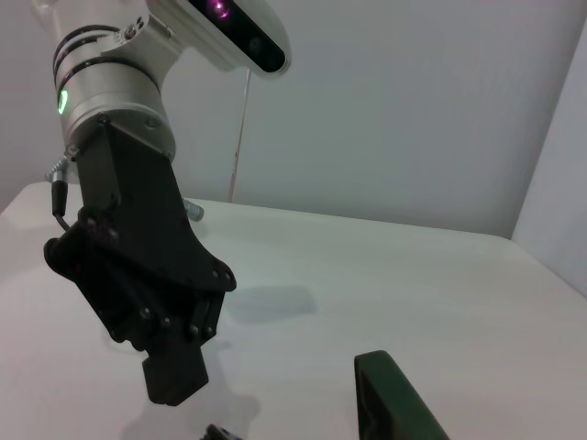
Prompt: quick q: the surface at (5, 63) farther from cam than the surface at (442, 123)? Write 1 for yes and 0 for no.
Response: 0

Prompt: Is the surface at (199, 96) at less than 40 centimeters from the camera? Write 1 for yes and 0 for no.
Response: 0

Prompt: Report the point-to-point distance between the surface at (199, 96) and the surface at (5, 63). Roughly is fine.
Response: I get 26 centimeters.

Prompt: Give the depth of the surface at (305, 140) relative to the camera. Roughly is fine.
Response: It's 87 centimeters away.

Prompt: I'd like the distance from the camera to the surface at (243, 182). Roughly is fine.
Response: Maybe 89 centimeters.

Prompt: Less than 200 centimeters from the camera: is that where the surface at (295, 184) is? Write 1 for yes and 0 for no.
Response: 1

